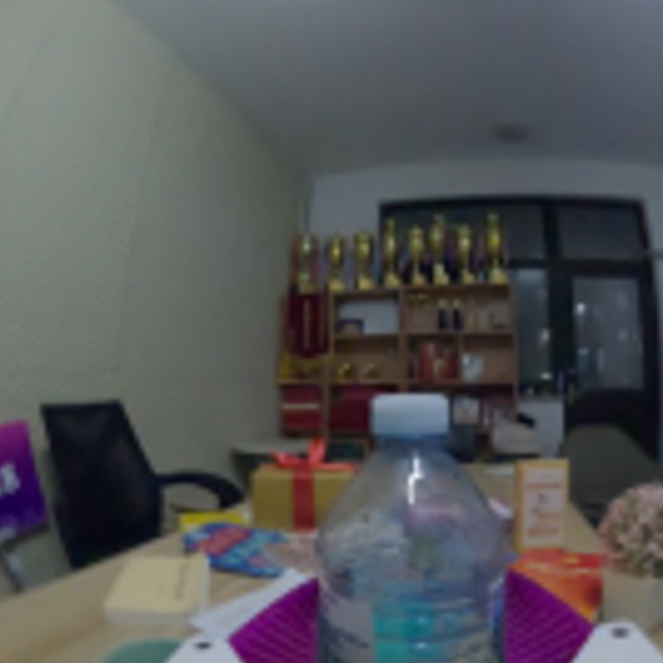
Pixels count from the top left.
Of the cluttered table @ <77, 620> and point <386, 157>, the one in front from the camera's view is the cluttered table @ <77, 620>.
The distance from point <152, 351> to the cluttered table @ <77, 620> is 1.98 m.
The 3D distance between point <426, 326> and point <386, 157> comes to 1.60 m.
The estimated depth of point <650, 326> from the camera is 2.88 m.
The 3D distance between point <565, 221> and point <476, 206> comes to 0.78 m.
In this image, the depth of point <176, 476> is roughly 1.61 m.
